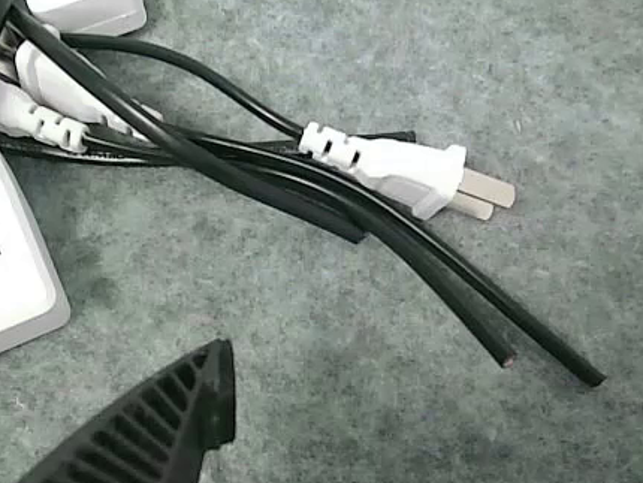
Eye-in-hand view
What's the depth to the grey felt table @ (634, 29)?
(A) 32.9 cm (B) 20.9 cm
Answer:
(B) 20.9 cm
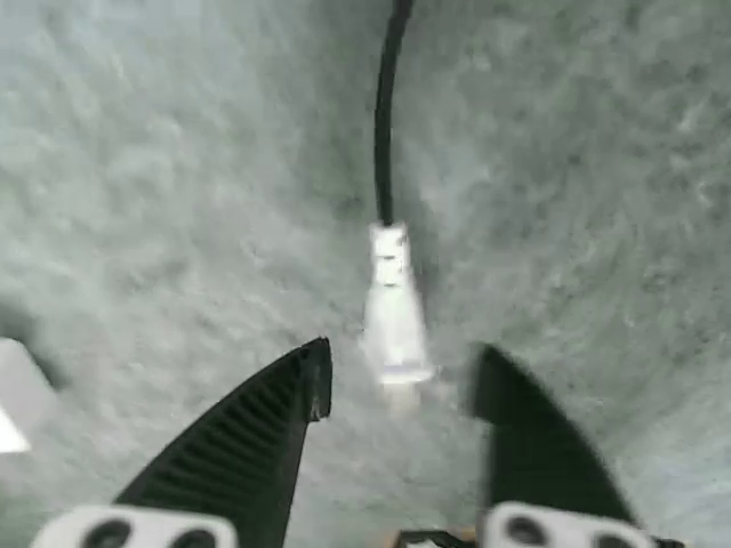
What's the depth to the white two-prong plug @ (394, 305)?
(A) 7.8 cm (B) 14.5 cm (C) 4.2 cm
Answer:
(B) 14.5 cm
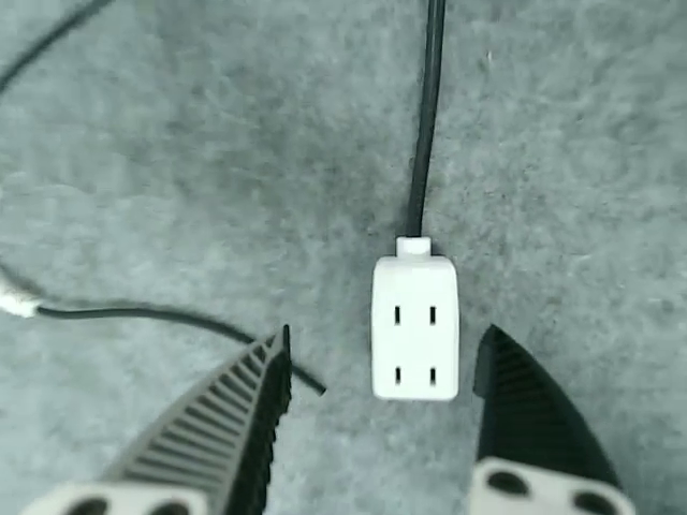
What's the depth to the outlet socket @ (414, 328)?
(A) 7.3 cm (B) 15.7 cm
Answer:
(B) 15.7 cm
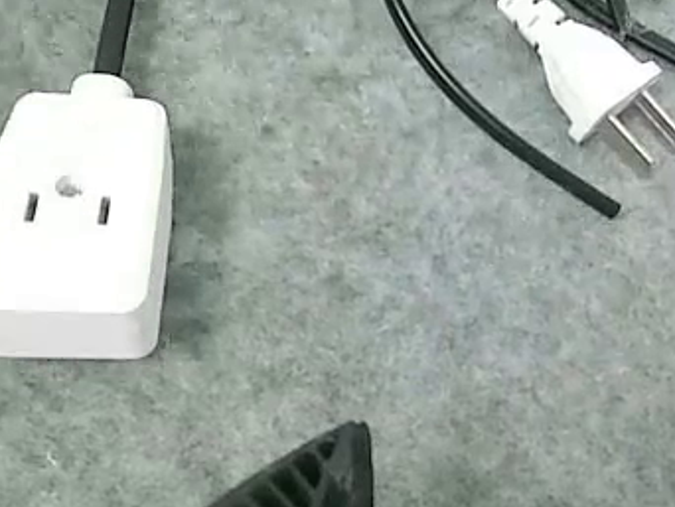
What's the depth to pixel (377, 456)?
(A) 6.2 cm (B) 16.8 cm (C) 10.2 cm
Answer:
(B) 16.8 cm
